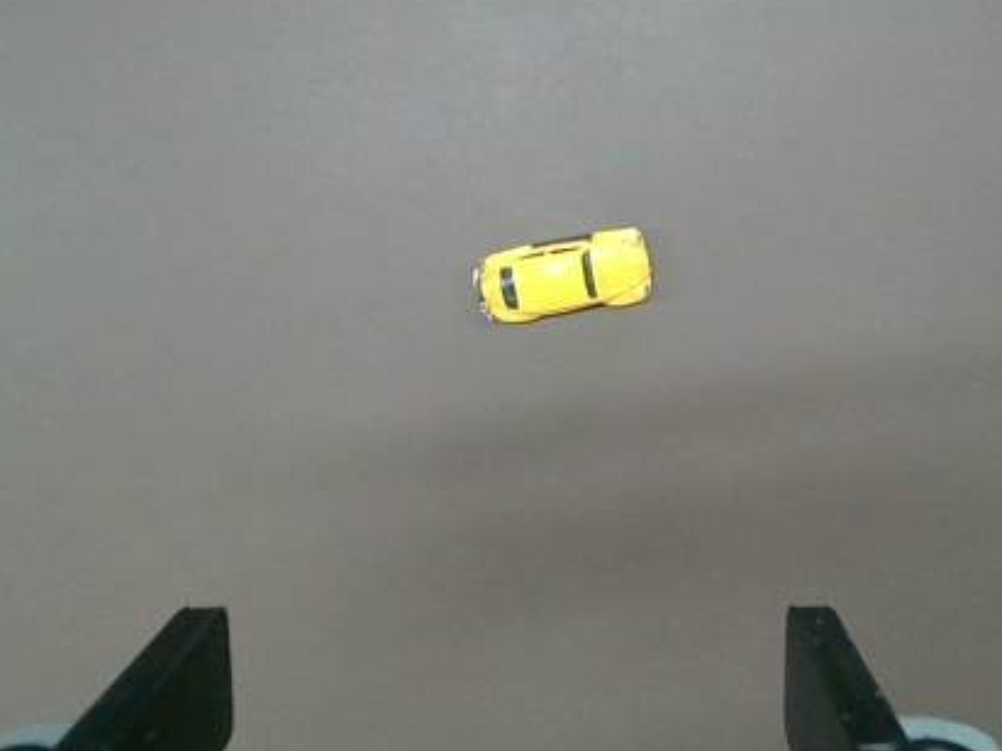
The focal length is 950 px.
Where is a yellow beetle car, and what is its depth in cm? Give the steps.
Location: (598, 269)
Endpoints: (477, 289), (650, 263)
Size in the image = √((650 − 477)² + (289 − 263)²) = 175 px
Actual size ≈ 10.9 cm
Depth = focal length × actual size / size in the image = 950 × 10.9 / 175 = 59.2 cm
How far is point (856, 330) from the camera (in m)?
0.60
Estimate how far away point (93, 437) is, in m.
0.62
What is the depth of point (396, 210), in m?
0.60
